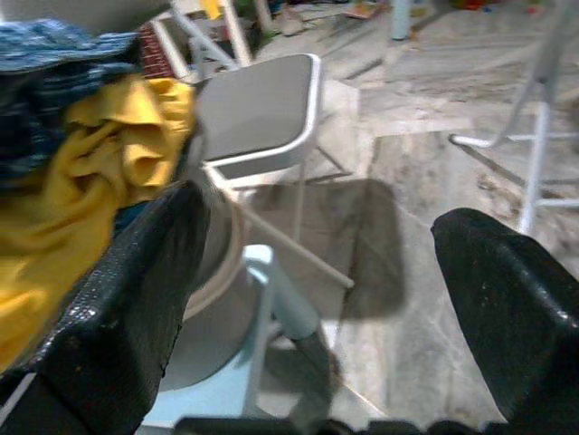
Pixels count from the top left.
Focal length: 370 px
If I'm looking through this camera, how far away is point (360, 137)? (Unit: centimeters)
I'd estimate 123.1 cm.
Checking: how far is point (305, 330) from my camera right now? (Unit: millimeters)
794 mm or so.
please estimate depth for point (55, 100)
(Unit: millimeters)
291 mm or so.
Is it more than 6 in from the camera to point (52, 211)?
Yes
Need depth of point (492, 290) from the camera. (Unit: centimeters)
Point (492, 290) sits about 7.5 cm away.
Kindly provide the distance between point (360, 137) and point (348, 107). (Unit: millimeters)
approx 196 mm
